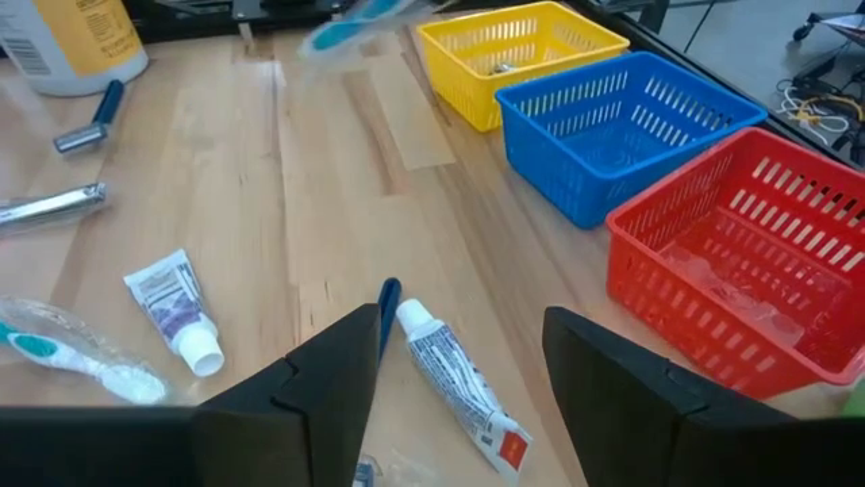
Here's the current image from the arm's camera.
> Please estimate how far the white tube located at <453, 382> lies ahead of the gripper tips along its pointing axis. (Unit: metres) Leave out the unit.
0.069
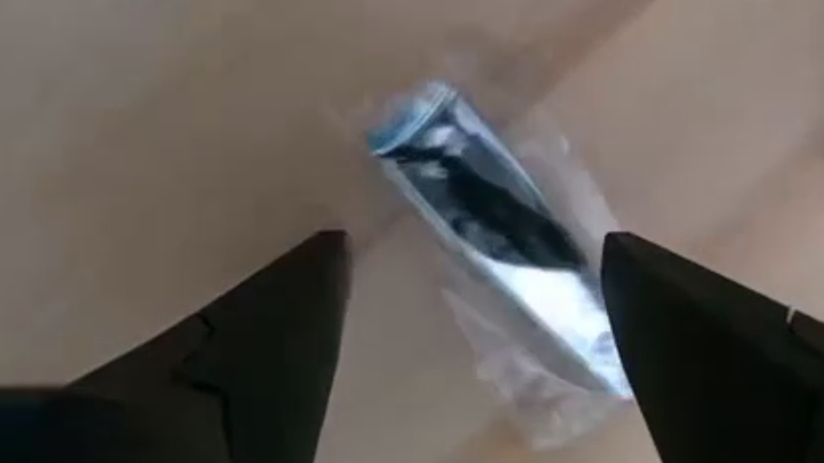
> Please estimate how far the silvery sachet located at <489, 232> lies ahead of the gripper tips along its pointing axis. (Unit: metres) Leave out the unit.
0.006
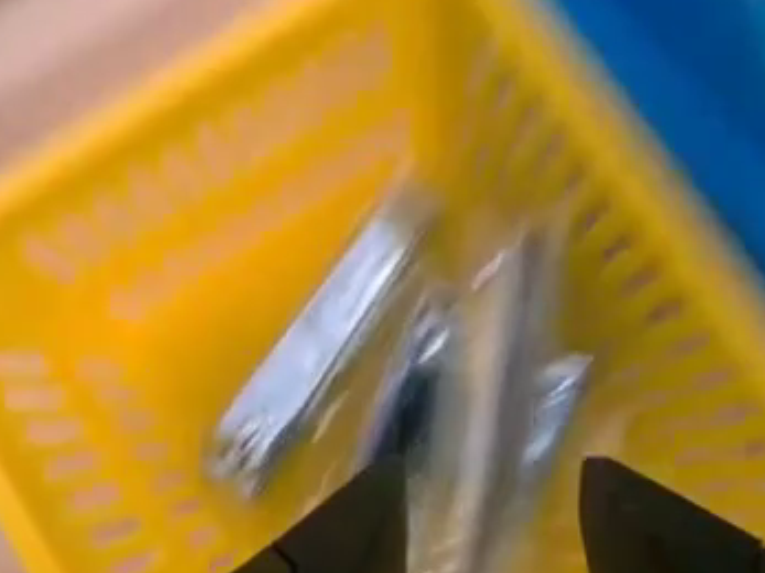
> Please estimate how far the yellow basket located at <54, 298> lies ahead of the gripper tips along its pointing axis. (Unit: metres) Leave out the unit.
0.034
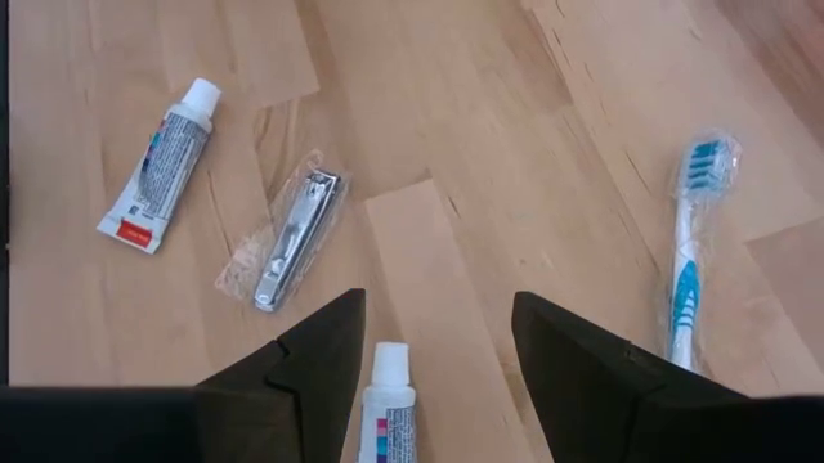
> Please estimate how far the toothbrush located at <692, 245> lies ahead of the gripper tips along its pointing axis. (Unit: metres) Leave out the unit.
0.096
